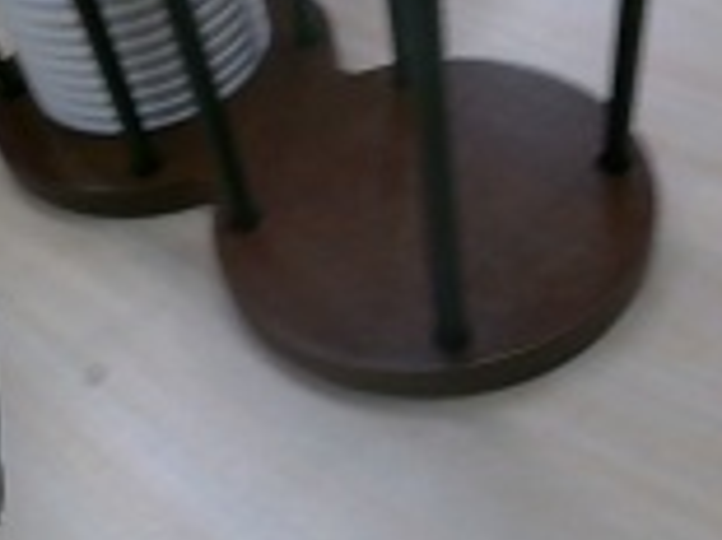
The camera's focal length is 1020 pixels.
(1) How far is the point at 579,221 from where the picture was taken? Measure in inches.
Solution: Approx. 9.3 in.
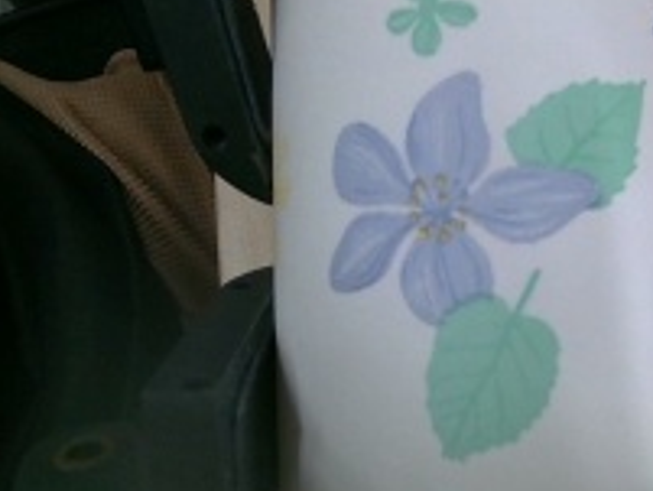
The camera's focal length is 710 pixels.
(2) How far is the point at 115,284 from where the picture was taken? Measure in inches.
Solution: Approx. 10.3 in.
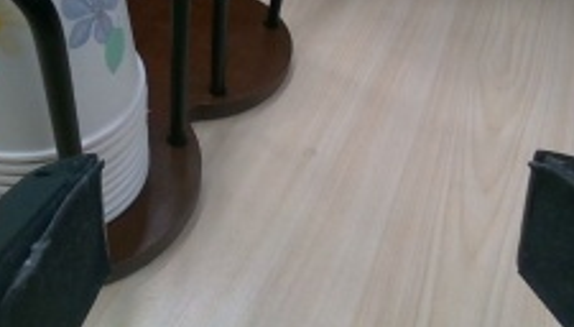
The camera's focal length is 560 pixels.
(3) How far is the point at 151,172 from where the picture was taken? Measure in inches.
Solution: Approx. 8.7 in.
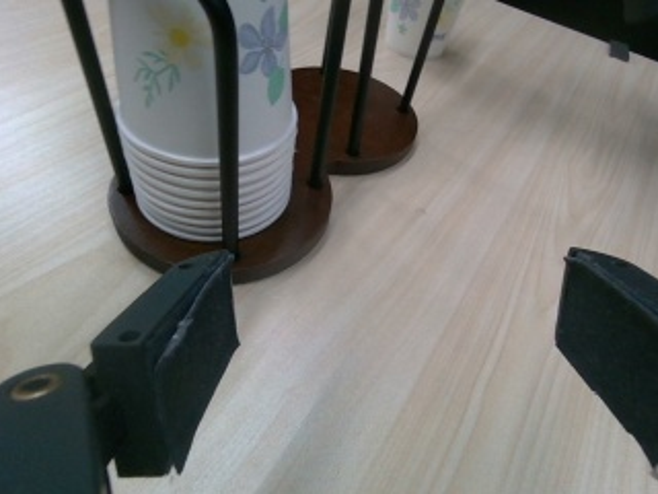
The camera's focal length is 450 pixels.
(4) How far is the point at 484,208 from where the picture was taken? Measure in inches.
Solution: Approx. 10.2 in.
